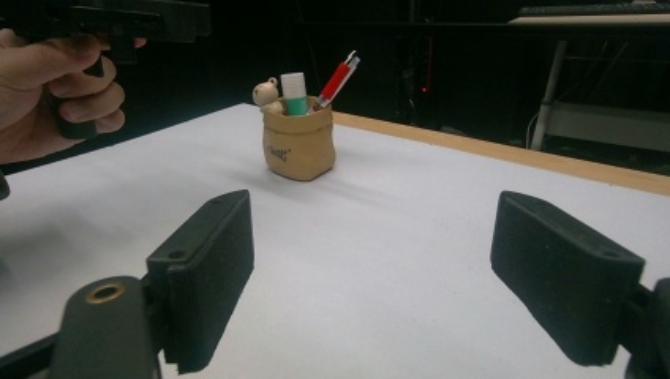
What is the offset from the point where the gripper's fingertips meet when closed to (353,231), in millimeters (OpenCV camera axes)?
(7, 30, 191)

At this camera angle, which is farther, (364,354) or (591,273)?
(364,354)

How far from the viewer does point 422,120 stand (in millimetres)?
2110

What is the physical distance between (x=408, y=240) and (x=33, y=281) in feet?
0.97

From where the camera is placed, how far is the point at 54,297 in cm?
24.8

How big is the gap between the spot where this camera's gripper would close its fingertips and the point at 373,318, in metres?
0.13

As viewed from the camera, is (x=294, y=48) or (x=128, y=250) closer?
(x=128, y=250)

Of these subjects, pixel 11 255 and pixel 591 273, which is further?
pixel 11 255

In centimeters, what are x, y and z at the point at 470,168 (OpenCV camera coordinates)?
(15.5, -2.5, 39.5)

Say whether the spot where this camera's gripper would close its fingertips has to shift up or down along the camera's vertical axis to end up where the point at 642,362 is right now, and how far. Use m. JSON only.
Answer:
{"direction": "down", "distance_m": 0.023}

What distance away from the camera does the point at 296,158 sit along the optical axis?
1.218 feet

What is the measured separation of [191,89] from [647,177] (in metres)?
1.32

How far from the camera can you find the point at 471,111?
1883 millimetres

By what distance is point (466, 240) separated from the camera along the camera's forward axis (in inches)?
11.17

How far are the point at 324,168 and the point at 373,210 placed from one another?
3.55 inches

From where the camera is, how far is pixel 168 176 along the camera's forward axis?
1.370 ft

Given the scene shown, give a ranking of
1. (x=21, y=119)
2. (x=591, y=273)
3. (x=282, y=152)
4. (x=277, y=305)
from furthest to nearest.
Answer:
1. (x=282, y=152)
2. (x=21, y=119)
3. (x=277, y=305)
4. (x=591, y=273)

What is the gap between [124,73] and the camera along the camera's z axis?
43.07 inches

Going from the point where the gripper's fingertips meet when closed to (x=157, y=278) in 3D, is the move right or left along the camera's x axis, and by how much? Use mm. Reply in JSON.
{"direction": "left", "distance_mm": 42}

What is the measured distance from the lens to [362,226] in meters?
0.31

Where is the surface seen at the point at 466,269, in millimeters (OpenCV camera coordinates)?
(97, 59, 255)

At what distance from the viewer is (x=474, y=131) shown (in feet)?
6.25

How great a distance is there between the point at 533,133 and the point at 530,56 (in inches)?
13.96

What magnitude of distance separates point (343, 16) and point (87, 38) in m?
1.37

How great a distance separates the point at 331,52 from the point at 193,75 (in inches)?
22.88

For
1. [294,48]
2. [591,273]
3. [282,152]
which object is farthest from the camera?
[294,48]

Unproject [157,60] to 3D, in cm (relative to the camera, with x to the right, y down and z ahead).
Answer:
(-60.6, -43.8, 115.9)
